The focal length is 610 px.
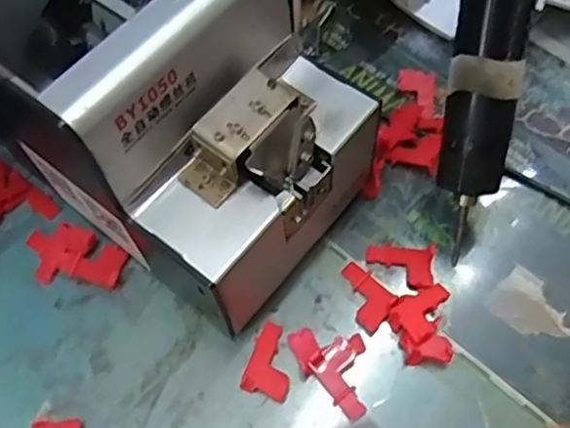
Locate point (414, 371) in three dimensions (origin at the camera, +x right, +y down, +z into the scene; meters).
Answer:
(0.067, 0.082, 0.319)

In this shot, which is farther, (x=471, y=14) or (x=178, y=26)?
(x=471, y=14)

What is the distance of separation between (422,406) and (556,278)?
10.5cm

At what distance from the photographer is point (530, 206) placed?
1.177 ft

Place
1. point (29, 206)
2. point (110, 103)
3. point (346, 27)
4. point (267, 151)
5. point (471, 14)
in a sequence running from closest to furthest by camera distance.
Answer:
point (110, 103)
point (267, 151)
point (471, 14)
point (29, 206)
point (346, 27)

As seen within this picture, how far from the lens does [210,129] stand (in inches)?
10.51

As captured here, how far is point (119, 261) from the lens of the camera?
13.42 inches

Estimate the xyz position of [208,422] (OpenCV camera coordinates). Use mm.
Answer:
(-39, 106, 312)

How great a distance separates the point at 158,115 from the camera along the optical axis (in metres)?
0.254

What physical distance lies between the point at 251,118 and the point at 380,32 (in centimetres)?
19.8

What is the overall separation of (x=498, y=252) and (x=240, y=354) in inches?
6.12

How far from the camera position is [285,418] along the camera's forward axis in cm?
31.0

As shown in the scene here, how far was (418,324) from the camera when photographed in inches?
12.45

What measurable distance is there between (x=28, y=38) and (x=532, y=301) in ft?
0.955

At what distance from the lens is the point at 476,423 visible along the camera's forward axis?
1.001 feet

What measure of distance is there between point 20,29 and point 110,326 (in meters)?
0.158

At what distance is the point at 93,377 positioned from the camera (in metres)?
0.325

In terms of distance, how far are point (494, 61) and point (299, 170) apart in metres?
0.108

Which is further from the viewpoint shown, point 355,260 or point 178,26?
point 355,260

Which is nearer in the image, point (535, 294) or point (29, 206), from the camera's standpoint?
point (535, 294)

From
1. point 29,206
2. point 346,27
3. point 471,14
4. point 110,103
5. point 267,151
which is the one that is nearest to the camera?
point 110,103

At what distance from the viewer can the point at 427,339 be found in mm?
313

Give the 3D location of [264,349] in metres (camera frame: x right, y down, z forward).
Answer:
(-0.011, 0.071, 0.321)
